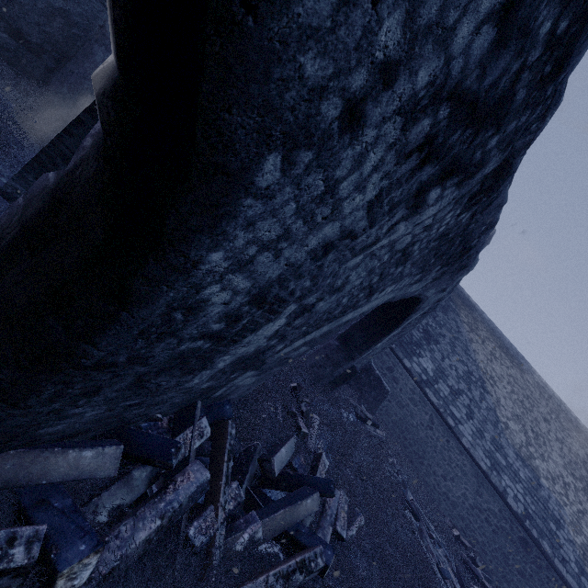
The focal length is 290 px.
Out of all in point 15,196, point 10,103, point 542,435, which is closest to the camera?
point 15,196

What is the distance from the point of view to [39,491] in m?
1.73

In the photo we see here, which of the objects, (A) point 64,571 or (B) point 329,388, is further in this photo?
(B) point 329,388

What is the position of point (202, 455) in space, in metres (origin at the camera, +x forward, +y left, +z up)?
(3.29, 1.02, -1.80)

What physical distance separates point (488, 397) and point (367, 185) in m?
17.7

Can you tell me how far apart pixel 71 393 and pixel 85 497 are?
91 cm

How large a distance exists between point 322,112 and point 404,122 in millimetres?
483

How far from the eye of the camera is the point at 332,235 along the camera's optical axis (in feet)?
5.44

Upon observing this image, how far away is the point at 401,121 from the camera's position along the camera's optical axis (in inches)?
46.4

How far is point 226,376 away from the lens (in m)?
2.90

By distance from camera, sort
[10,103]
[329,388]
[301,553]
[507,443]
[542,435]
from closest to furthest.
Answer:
[301,553] → [10,103] → [329,388] → [507,443] → [542,435]

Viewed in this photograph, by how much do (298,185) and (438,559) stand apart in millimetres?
11766

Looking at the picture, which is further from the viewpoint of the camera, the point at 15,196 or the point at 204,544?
the point at 15,196

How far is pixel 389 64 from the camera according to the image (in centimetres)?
92

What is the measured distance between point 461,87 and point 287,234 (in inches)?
36.5

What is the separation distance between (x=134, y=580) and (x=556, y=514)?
1822cm

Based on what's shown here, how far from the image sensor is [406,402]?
14.0m

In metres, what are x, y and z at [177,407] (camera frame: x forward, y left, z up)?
(2.83, 1.12, -1.09)

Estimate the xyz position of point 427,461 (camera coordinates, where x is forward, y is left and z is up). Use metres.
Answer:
(13.37, -6.08, -7.62)

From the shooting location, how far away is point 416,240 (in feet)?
8.86

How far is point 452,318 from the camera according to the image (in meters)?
17.6

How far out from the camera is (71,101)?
4.93m

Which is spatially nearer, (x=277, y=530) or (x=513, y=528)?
(x=277, y=530)
